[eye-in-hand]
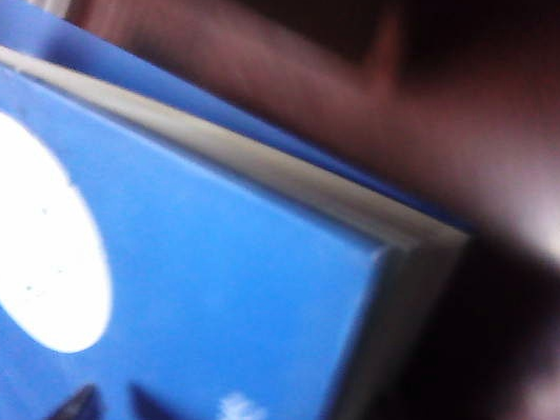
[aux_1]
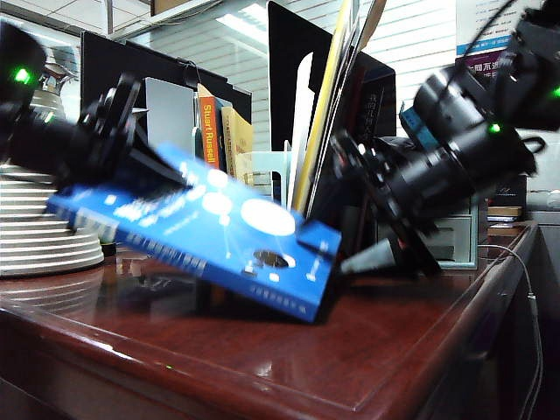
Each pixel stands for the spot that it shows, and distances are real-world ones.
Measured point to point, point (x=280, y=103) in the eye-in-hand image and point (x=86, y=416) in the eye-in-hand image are 11.0 cm apart.
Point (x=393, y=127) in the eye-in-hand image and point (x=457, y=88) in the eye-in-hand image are 1.9 cm apart.
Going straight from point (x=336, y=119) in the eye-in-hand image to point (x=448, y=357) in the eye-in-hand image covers 7.2 cm.
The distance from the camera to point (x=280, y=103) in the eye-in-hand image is 16.3 cm.
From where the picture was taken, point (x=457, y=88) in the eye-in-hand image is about 11.3 cm away.
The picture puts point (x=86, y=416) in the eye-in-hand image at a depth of 9.6 cm.
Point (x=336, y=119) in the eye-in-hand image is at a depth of 14.3 cm.
